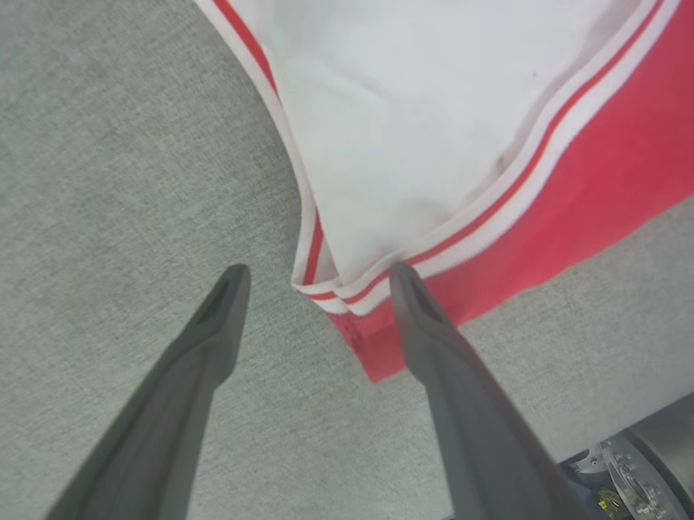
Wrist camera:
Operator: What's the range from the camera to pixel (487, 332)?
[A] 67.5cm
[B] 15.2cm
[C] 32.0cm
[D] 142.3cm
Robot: [B] 15.2cm
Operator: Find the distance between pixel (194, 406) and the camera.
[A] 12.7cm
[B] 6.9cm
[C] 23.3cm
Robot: [B] 6.9cm
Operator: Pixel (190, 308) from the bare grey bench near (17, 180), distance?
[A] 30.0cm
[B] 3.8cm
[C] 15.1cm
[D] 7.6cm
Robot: [D] 7.6cm
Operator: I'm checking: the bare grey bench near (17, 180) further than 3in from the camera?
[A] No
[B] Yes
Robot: [B] Yes
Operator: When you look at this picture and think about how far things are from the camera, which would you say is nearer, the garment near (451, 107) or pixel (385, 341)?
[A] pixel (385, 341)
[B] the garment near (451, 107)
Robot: [B] the garment near (451, 107)
